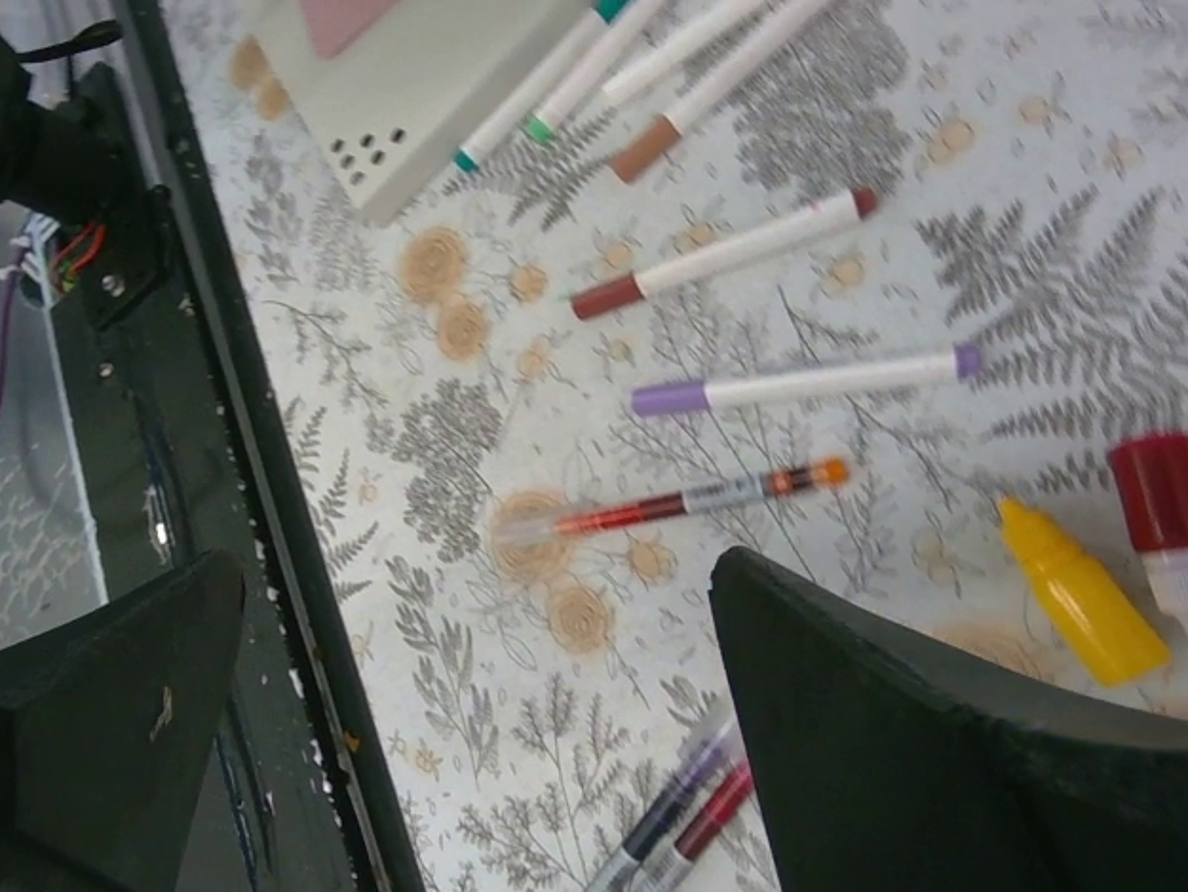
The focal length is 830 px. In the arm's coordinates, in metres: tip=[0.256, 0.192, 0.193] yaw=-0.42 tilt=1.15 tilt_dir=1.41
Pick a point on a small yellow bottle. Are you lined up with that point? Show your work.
Small yellow bottle: pixel (1109, 636)
Where the gripper would land if lowered straight down: (735, 603)
Gap right in the picture ≈ 0.112 m
Gap up in the picture ≈ -0.013 m
Picture right, in the arm's axes = (cos(yaw), sin(yaw)) = (cos(-0.42), sin(-0.42)) = (0.913, -0.408)
Picture up, in the arm's axes = (-sin(yaw), cos(yaw)) = (0.408, 0.913)
Move = gap right × picture right + gap up × picture up = 0.112 × (0.913, -0.408) + (-0.013) × (0.408, 0.913) = (0.097, -0.058) m
Goal = tip + move = (0.256, 0.192) + (0.097, -0.058) = (0.353, 0.134) m
Distance to move = √(0.097² + (-0.058)²) = 0.113 m
Lined up (within 0.02 m)? 0.113 ≥ 0.02, so no
